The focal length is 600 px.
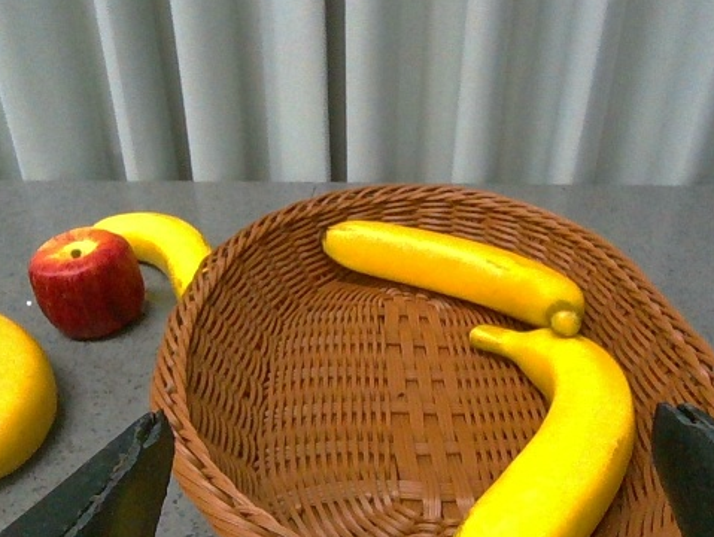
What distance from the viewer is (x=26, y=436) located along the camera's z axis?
0.946 ft

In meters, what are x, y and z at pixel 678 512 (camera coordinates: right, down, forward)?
(0.051, 0.039, 0.093)

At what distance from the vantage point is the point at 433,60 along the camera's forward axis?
2.046ft

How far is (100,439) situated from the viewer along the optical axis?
310 mm

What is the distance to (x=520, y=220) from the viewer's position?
0.415 meters

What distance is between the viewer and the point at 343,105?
2.080ft

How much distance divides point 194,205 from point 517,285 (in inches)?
14.14

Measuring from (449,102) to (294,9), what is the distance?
0.609 feet

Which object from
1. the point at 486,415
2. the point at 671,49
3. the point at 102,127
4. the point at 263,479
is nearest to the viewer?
the point at 263,479

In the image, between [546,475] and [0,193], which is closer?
[546,475]

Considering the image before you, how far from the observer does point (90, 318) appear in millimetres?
376

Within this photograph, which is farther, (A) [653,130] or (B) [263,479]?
(A) [653,130]

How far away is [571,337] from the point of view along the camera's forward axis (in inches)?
12.62

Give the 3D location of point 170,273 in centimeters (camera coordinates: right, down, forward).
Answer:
(-13.7, 0.4, 43.3)

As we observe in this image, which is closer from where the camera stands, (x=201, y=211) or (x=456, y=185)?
(x=201, y=211)

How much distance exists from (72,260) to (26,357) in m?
0.074

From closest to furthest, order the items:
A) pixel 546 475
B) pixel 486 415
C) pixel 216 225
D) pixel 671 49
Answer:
1. pixel 546 475
2. pixel 486 415
3. pixel 216 225
4. pixel 671 49

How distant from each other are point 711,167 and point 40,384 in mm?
698

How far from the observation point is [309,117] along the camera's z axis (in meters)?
0.627

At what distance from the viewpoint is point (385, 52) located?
1.970 ft

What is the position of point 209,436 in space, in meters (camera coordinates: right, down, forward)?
(-0.065, 0.074, 0.259)

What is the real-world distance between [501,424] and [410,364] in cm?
6.6
